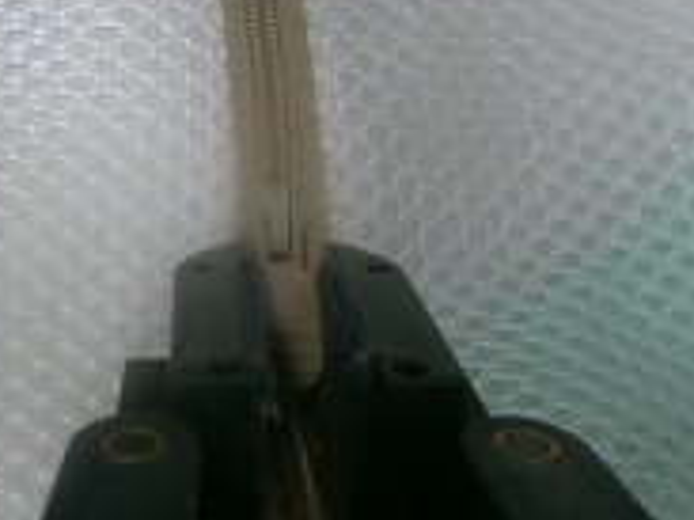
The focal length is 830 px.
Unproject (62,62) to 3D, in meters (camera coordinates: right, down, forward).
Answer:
(-0.044, -0.031, 0.123)

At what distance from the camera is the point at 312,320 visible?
0.313ft

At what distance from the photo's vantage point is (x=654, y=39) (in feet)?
0.459

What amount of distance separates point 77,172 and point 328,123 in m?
0.040

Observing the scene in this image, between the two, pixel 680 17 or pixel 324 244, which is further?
pixel 680 17

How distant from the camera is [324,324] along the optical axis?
9.0 cm

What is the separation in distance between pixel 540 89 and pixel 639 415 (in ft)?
0.170

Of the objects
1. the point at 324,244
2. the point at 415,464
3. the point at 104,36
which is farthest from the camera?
the point at 104,36

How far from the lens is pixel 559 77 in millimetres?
137

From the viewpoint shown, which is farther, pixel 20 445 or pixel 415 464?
pixel 20 445

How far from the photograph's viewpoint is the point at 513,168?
13.3 centimetres

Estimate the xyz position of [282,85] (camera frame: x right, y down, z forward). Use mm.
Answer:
(-9, -23, 111)

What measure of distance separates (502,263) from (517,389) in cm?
2.0

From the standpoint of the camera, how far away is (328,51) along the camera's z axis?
0.114 metres

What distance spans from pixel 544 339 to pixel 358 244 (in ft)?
0.118

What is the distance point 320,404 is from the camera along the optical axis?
9.1 centimetres

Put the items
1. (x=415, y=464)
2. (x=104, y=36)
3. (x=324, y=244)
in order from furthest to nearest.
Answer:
(x=104, y=36)
(x=324, y=244)
(x=415, y=464)

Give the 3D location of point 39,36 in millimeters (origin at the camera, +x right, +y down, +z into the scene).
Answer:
(-47, -35, 122)

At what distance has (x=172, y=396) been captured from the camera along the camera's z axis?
0.071 metres

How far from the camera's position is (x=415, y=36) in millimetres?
134

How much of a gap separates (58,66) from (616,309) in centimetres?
9.2

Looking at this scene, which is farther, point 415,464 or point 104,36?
point 104,36

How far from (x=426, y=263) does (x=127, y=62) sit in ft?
0.180
